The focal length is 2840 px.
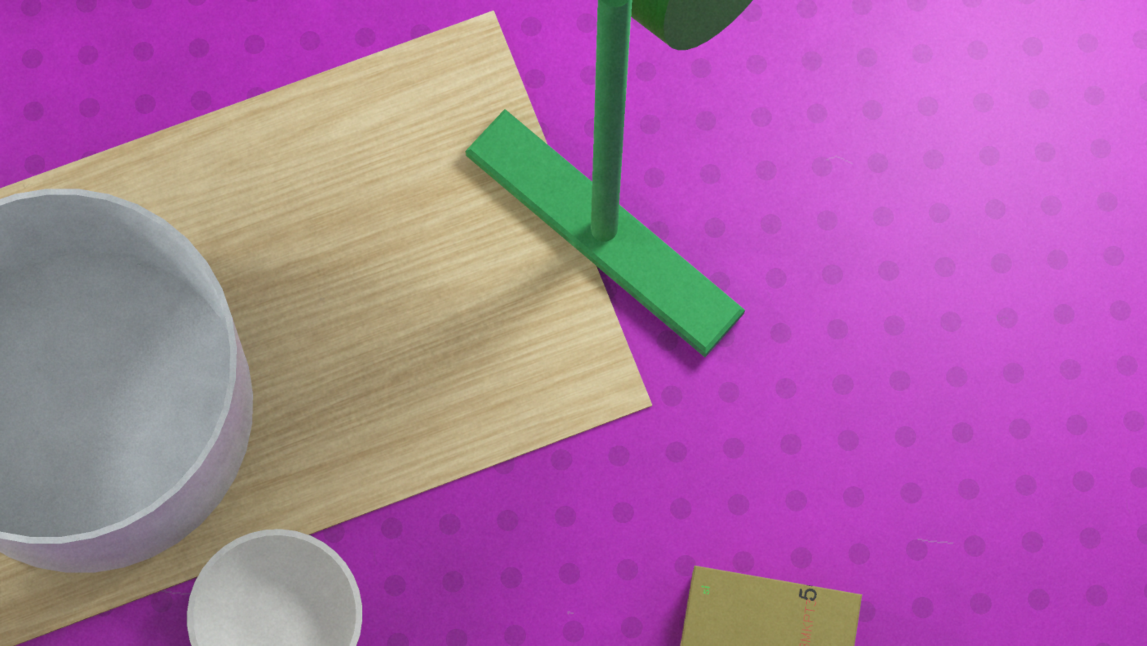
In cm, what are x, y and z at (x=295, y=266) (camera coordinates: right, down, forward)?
(-14.0, -2.8, 142.7)

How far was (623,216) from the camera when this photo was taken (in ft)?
4.664

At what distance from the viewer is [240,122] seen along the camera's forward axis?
4.745ft

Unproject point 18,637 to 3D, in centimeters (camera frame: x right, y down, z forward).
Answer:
(-27.0, 15.3, 138.0)

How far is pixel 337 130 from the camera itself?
144.5 cm

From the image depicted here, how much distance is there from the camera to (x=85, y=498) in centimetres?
139.3

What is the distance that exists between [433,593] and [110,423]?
182 millimetres

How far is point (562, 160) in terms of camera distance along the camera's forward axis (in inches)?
56.27

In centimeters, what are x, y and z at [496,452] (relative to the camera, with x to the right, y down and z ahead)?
(-3.8, 6.4, 140.3)

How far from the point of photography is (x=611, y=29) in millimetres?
1127

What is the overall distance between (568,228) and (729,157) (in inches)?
3.66

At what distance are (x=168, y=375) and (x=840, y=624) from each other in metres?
0.354

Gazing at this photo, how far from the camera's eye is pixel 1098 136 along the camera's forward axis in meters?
1.448

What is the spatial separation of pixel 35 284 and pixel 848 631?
1.441 feet

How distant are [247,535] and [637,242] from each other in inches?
9.55

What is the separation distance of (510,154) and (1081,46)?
30.0 cm

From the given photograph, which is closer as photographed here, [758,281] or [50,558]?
[50,558]

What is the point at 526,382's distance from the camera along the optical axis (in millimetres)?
1412

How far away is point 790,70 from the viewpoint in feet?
4.778
